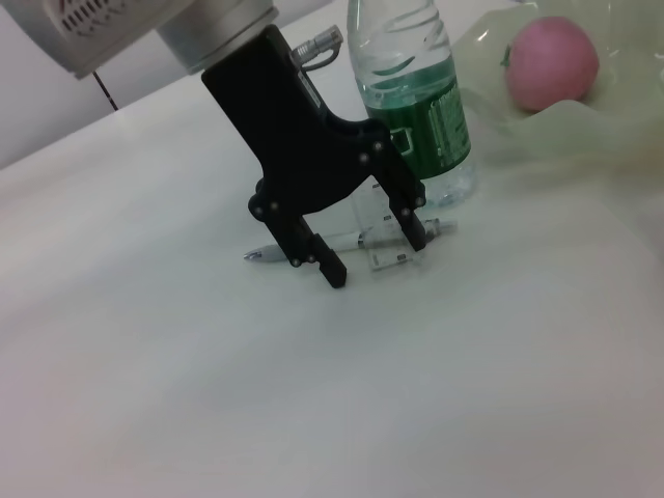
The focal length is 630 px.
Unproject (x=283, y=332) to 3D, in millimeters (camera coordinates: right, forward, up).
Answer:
(-34, 381, -50)

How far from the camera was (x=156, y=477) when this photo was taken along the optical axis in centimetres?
32.7

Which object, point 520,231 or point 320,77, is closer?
point 520,231

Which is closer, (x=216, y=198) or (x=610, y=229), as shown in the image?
(x=610, y=229)

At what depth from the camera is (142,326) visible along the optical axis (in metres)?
0.432

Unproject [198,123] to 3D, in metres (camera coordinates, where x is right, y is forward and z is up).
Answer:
(-0.152, 0.683, 0.137)

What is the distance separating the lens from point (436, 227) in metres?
0.404

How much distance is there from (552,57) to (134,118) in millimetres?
506

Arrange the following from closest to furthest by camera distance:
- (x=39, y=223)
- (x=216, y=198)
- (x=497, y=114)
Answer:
1. (x=497, y=114)
2. (x=216, y=198)
3. (x=39, y=223)

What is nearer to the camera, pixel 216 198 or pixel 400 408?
pixel 400 408

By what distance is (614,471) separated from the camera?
0.256 meters

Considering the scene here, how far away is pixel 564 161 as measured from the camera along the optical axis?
0.425 meters

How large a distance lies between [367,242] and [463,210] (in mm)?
68

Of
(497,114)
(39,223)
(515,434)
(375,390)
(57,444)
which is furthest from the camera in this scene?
(39,223)

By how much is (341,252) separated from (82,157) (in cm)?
42.2

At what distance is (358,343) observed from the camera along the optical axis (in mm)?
354

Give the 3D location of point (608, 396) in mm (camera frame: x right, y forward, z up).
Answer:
(120, 282, -65)

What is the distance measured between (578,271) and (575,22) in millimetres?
255

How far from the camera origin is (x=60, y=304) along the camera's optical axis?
1.593 ft

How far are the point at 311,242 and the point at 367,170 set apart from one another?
0.062m

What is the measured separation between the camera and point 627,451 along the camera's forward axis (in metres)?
0.261

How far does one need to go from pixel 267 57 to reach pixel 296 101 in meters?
0.024

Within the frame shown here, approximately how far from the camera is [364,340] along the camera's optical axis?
0.355 metres
